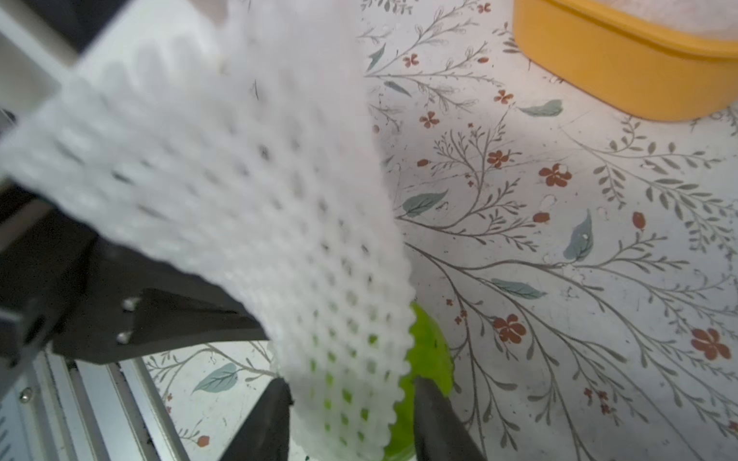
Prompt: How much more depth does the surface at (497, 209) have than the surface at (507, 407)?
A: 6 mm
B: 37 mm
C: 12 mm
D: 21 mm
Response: B

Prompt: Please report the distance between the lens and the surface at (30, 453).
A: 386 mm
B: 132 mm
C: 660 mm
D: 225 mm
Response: D

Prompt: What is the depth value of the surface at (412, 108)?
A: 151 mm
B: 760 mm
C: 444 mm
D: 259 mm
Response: D

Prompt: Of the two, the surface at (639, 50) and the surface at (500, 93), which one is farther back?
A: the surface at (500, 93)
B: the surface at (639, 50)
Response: A

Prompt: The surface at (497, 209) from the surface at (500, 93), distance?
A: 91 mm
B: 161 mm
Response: A

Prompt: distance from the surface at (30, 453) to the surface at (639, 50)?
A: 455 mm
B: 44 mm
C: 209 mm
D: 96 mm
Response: A

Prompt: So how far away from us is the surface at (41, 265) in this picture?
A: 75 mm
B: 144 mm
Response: A

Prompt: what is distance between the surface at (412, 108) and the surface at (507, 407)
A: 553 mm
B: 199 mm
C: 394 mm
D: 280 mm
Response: B

